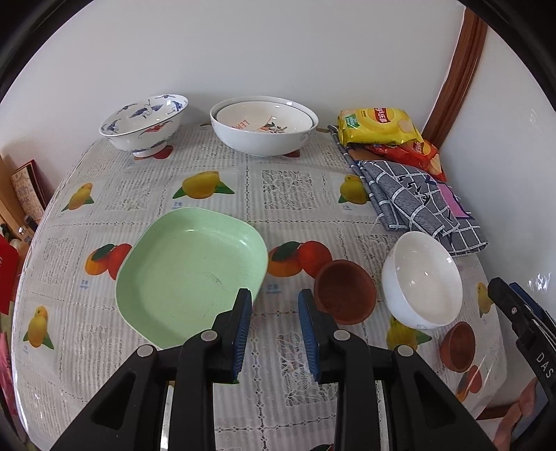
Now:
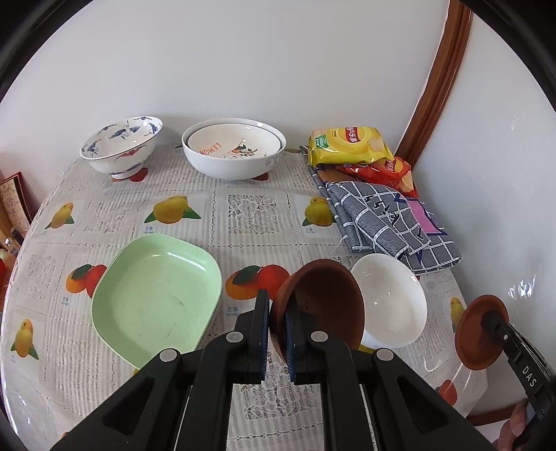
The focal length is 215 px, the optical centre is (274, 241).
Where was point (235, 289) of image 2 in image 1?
[274, 265]
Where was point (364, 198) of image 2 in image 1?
[397, 177]
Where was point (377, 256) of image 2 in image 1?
[417, 234]
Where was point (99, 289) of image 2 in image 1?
[123, 270]
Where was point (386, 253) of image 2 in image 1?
[424, 231]
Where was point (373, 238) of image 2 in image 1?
[410, 216]
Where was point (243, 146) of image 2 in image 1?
[272, 123]
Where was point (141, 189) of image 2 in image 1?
[167, 166]
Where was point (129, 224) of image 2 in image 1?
[156, 201]
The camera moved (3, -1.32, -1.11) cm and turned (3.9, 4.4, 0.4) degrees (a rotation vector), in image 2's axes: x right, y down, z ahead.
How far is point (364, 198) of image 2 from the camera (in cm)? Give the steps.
In image 1: (397, 177)
Lens distortion: too large to triangulate
Depth ≈ 35.4 cm
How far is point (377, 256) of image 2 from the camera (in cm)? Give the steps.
In image 1: (417, 234)
Lens distortion: too large to triangulate
Depth ≈ 25.0 cm
